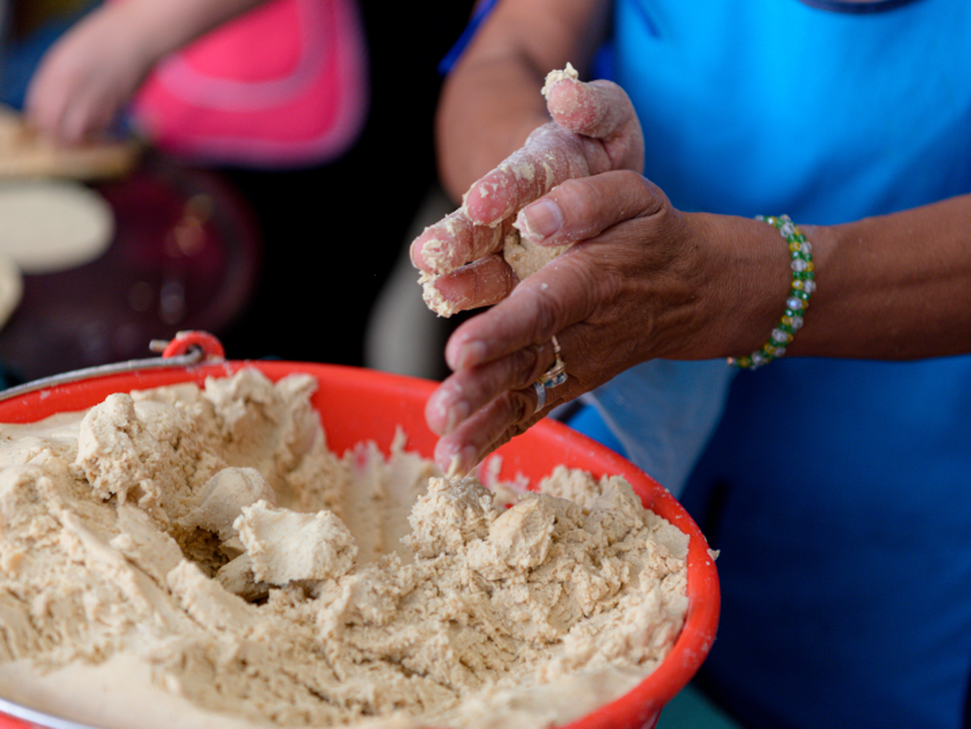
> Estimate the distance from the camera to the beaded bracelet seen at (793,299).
514 mm
